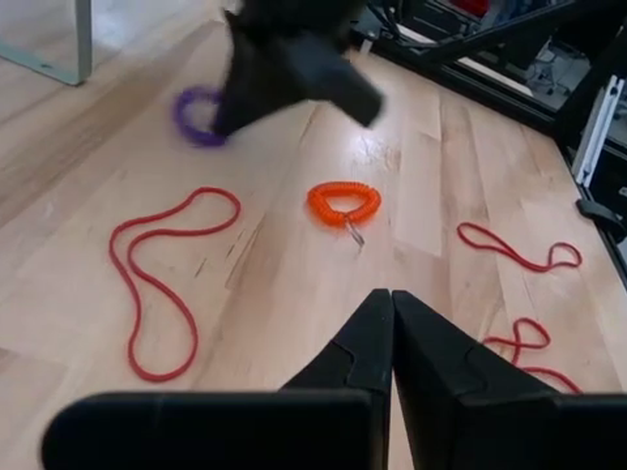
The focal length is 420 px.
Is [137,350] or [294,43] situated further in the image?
[294,43]

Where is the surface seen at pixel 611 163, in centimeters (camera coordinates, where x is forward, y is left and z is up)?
(58.6, -44.3, 10.6)

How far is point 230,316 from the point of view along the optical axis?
0.734 ft

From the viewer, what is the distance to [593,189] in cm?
60.1

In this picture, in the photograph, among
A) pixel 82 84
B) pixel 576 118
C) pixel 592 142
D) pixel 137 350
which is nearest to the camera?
pixel 137 350

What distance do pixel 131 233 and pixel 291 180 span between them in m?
0.121

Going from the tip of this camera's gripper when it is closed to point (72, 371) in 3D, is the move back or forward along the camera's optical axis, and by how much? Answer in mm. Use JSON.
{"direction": "forward", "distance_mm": 76}

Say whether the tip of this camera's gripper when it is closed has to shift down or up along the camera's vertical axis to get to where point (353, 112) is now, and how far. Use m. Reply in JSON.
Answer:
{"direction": "up", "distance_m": 0.085}

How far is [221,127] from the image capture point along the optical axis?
30.0cm

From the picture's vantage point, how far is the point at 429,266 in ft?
0.987

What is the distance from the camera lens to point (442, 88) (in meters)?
0.564

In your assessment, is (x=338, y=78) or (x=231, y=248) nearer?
(x=338, y=78)

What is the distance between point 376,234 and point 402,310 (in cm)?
22.0

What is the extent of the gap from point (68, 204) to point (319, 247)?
0.144 meters

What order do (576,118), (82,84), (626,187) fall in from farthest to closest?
(626,187) → (576,118) → (82,84)

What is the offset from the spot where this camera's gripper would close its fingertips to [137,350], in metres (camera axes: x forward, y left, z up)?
(0.089, 0.099, -0.032)

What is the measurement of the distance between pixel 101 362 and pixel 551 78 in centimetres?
414.0

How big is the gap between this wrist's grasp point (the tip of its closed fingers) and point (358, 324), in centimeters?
2.8

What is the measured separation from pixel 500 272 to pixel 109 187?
282mm

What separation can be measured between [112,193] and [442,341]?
9.19 inches

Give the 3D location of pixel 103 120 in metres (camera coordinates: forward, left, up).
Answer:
(0.298, 0.140, 0.077)

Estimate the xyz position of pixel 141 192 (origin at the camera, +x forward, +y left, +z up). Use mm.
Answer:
(264, 102, 25)

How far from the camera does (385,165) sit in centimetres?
37.9

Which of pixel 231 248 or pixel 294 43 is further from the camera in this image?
pixel 231 248

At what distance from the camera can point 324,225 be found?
295 mm

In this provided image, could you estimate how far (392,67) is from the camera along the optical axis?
21.73 inches

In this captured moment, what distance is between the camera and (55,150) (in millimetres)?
265
